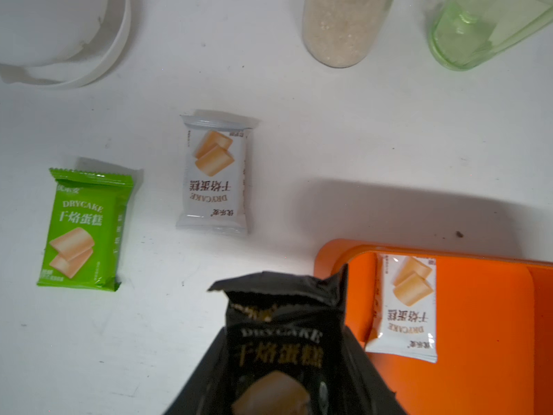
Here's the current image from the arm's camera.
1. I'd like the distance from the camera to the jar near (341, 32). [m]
Maybe 0.160 meters.
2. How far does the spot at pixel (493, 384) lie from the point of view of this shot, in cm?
I'd say 17.9 centimeters.
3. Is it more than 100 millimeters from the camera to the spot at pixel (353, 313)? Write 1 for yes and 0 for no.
1
